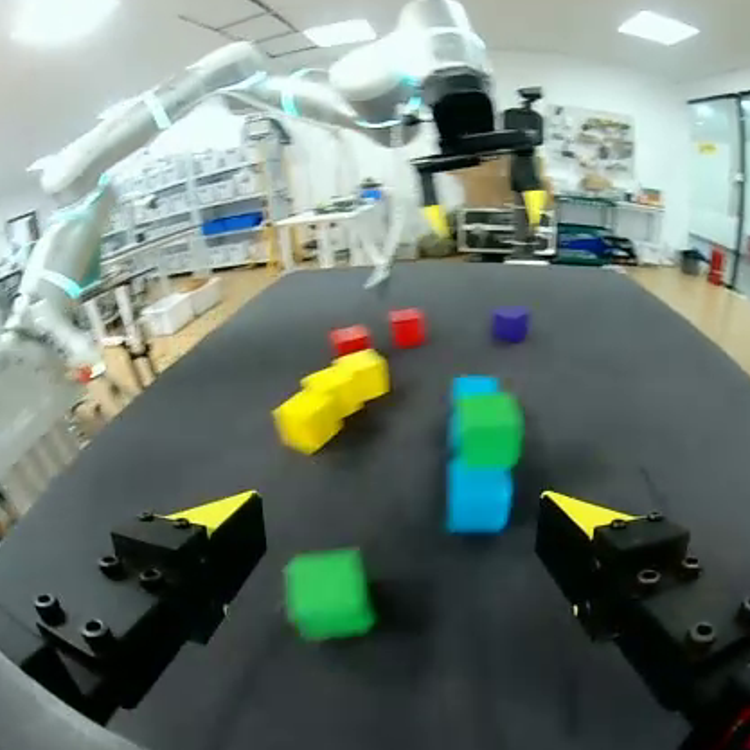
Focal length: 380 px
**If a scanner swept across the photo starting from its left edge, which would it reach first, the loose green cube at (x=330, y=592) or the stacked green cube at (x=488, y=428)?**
the loose green cube

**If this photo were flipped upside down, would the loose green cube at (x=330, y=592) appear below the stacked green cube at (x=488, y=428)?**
no

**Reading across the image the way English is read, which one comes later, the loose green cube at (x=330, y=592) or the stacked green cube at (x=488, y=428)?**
the stacked green cube

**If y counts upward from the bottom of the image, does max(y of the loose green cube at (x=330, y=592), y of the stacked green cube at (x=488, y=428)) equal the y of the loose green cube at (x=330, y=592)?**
no

